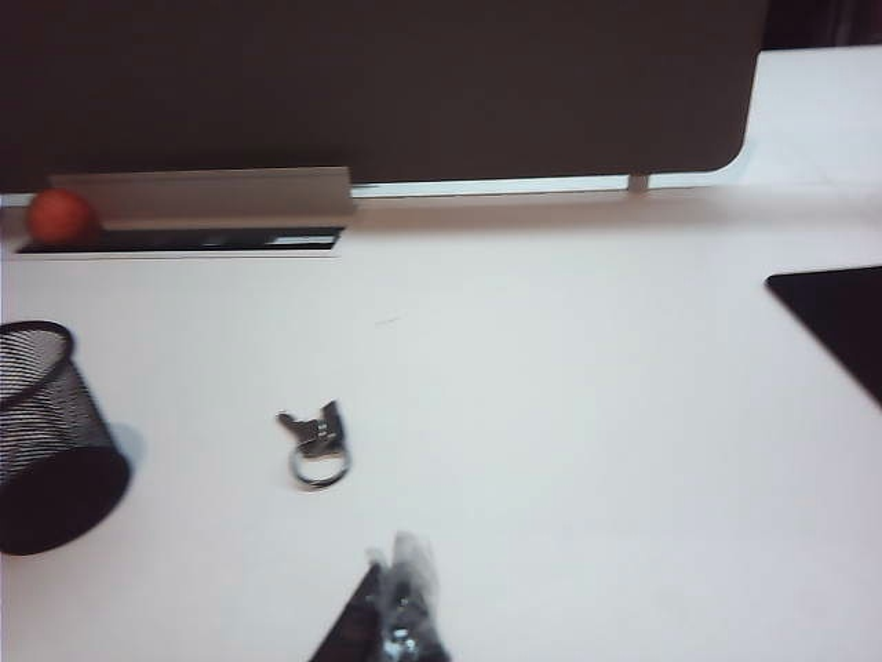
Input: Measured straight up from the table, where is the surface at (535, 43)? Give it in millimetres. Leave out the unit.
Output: 166
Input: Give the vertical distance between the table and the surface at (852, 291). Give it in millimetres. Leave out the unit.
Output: 0
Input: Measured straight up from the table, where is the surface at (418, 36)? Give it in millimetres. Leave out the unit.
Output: 180
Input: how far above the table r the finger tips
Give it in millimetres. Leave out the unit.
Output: 186
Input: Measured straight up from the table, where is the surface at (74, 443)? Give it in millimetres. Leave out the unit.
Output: 29
